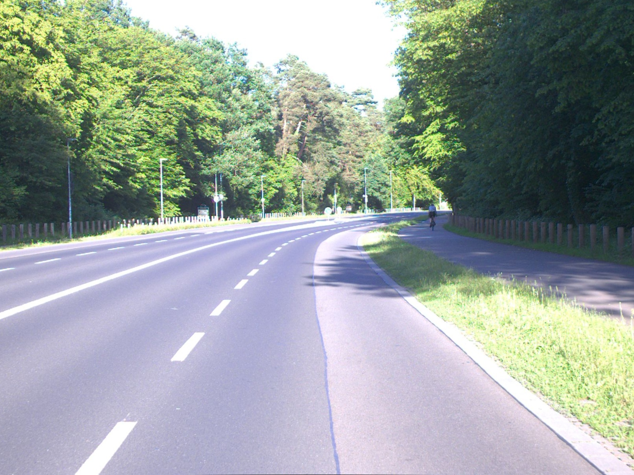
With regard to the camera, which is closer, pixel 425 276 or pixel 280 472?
pixel 280 472

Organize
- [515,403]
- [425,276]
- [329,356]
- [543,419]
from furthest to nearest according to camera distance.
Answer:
[425,276] → [329,356] → [515,403] → [543,419]

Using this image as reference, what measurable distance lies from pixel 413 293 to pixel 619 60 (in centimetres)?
1667

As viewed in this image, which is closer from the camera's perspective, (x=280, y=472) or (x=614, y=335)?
(x=280, y=472)

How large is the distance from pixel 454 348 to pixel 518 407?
4159 mm

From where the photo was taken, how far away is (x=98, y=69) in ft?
255

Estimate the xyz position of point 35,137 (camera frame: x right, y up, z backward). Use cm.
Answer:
(-1459, 514, -7037)

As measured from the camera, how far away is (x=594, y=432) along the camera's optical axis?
30.6 ft

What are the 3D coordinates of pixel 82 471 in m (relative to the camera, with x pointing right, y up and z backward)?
(-1.34, -1.32, -7.71)

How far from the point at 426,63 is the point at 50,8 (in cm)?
2973

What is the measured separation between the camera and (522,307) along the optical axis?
1822cm

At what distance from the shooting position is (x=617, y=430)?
927 centimetres

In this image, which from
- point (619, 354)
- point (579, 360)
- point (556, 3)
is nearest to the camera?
point (619, 354)

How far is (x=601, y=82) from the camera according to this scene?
3583 centimetres

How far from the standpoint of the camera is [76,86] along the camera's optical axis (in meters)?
73.4

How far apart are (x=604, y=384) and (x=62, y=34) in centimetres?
6555

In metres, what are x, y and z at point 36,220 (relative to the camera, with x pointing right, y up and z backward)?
(-13.67, 0.81, -65.98)

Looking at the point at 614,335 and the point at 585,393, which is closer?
the point at 585,393

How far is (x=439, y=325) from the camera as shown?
57.1 ft

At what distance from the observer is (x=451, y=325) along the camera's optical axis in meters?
17.4

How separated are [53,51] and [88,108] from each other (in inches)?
145

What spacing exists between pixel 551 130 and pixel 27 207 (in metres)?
30.3

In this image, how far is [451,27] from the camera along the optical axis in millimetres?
54900
